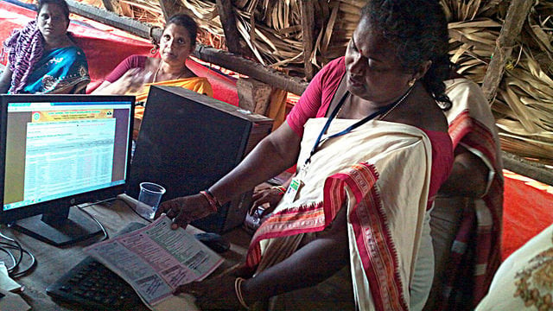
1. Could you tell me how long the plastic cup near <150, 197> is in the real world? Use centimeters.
10.5
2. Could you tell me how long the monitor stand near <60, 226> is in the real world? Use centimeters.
22.3
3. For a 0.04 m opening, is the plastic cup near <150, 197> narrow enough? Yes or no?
No.
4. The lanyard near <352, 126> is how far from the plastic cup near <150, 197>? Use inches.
25.4
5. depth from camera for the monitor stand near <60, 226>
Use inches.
67.3
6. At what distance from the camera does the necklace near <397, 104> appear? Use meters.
1.708
